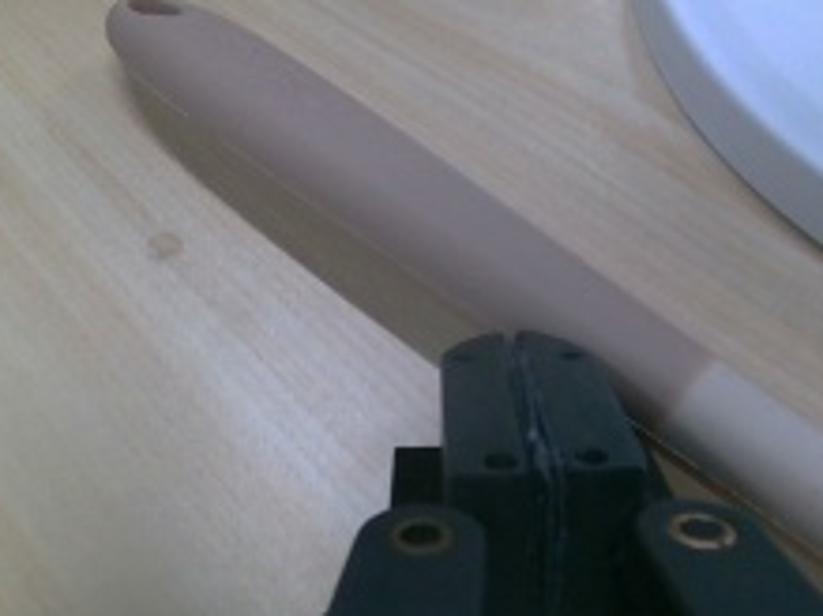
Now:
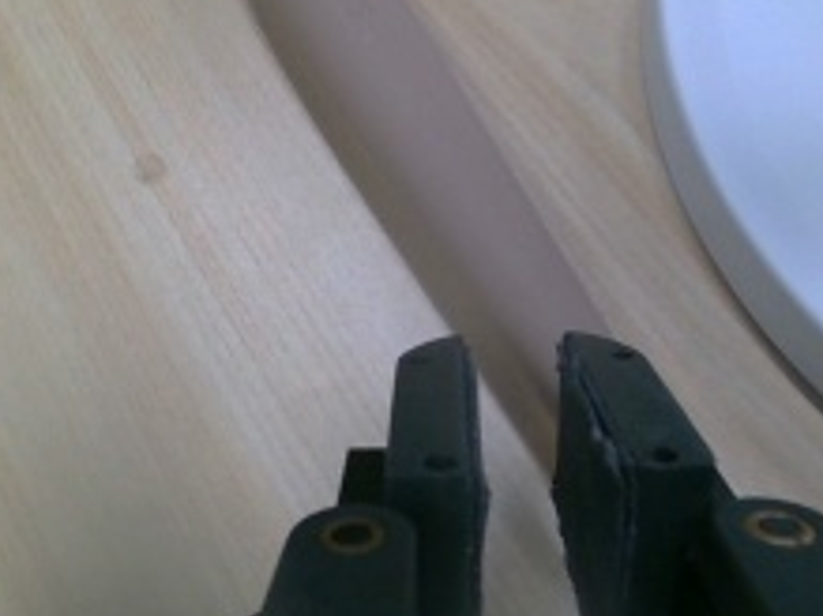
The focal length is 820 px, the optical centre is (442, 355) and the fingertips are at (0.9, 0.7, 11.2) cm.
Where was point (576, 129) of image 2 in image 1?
[602, 124]
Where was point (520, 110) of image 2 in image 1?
[539, 118]
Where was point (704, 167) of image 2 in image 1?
[753, 121]
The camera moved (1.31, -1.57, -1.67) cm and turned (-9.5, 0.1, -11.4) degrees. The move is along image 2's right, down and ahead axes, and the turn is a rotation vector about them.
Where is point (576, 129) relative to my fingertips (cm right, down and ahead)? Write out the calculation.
Same point in image 1: (602, 124)
Lens distortion: small
Corrected for the turn = (602, 124) rotated by (9.5, -0.1, 11.4) degrees = (669, 9)
Parallax in y = 9 − 129 = -120 px
Pixels from centre = 9 − 355 = -346 px
Depth = (focal length × move down − pixels from centre × move ahead) ÷ parallax = (820 × (-1.57) − (-346) × (-1.67)) ÷ (-120) = (-1287.4 − 577.82) ÷ (-120) = -1865.22 ÷ (-120) = 15.5 cm
Right of the camera = (x − centre x) × depth ÷ focal length = (576 − 442) × 15.5 ÷ 820 = 2.5 cm
Down from the camera = (y − centre y) × depth ÷ focal length = (129 − 355) × 15.5 ÷ 820 = -4.3 cm
Offset = (right, down, depth) − fingertips = (2.5, -4.3, 15.5) − (0.9, 0.7, 11.2) = (1.6, -5.0, 4.3) cm
Between the fingers? no
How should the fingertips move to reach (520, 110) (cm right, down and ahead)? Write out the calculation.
Same point in image 1: (539, 118)
Lens distortion: small
Corrected for the turn = (539, 118) rotated by (9.5, -0.1, 11.4) degrees = (605, -11)
Parallax in y = -11 − 110 = -121 px
Pixels from centre = -11 − 355 = -366 px
Depth = (focal length × move down − pixels from centre × move ahead) ÷ parallax = (820 × (-1.57) − (-366) × (-1.67)) ÷ (-121) = (-1287.4 − 611.22) ÷ (-121) = -1898.62 ÷ (-121) = 15.7 cm
Right of the camera = (x − centre x) × depth ÷ focal length = (520 − 442) × 15.7 ÷ 820 = 1.5 cm
Down from the camera = (y − centre y) × depth ÷ focal length = (110 − 355) × 15.7 ÷ 820 = -4.7 cm
Offset = (right, down, depth) − fingertips = (1.5, -4.7, 15.7) − (0.9, 0.7, 11.2) = (0.6, -5.4, 4.5) cm
Between the fingers? no
